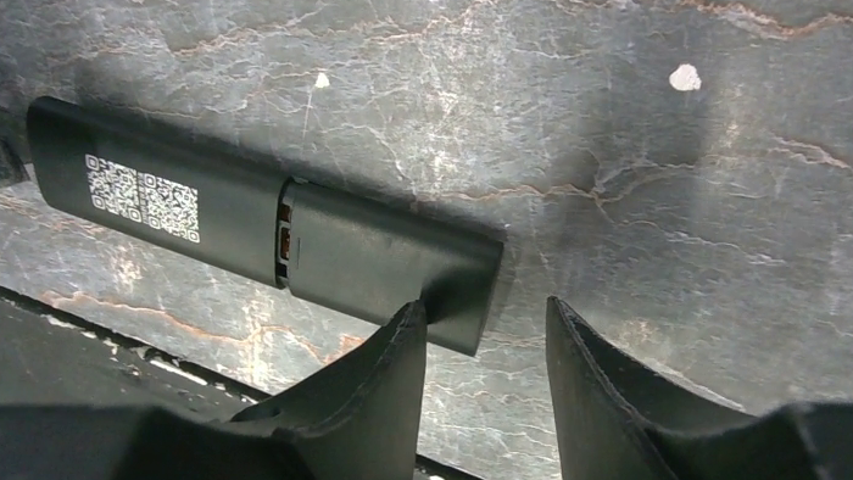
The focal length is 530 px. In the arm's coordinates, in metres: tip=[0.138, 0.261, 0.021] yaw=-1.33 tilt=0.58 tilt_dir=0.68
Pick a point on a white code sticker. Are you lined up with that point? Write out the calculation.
White code sticker: at (143, 197)
Where the gripper would land: (488, 308)
Gap right in the image ≈ -0.110 m
Gap up in the image ≈ 0.028 m
Image right, in the arm's axes = (cos(yaw), sin(yaw)) = (cos(-1.33), sin(-1.33)) = (0.238, -0.971)
Image up, in the arm's axes = (-sin(yaw), cos(yaw)) = (0.971, 0.238)
Move = gap right × image right + gap up × image up = -0.110 × (0.238, -0.971) + 0.028 × (0.971, 0.238) = (0.001, 0.113) m
Goal = tip + move = (0.138, 0.261) + (0.001, 0.113) = (0.139, 0.374) m
Distance to move = √(0.001² + 0.113²) = 0.113 m
Lined up (within 0.02 m)? 0.113 ≥ 0.02, so no
